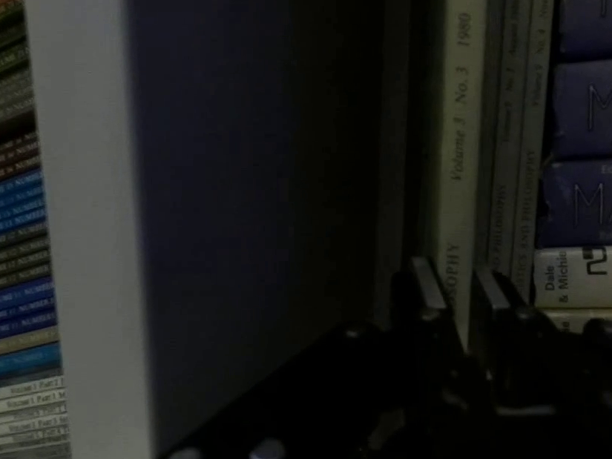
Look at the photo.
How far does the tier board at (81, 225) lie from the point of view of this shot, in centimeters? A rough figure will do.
The camera is 12 centimeters from the tier board at (81, 225).
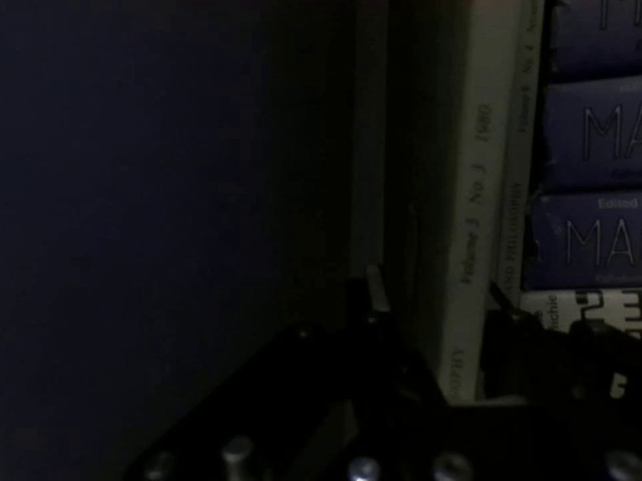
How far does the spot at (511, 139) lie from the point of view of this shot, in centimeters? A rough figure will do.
The camera is 17 centimeters from the spot at (511, 139).
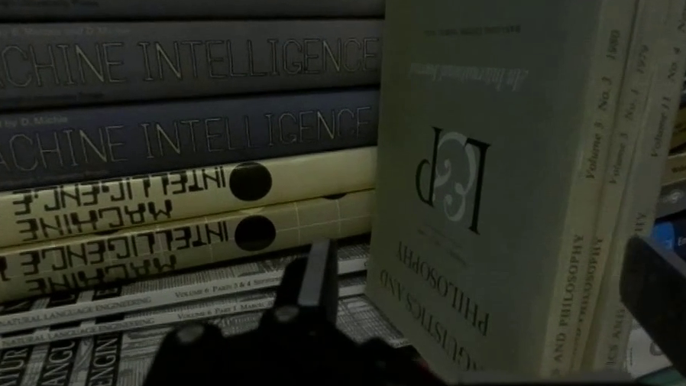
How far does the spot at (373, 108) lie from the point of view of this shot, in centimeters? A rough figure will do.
The camera is 31 centimeters from the spot at (373, 108).
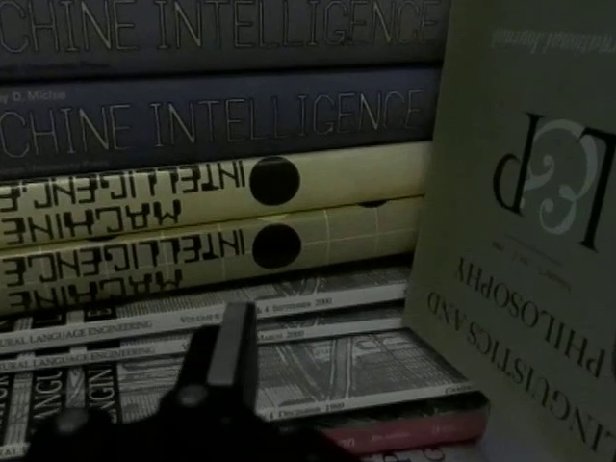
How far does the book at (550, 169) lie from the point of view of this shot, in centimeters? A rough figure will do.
The camera is 23 centimeters from the book at (550, 169).
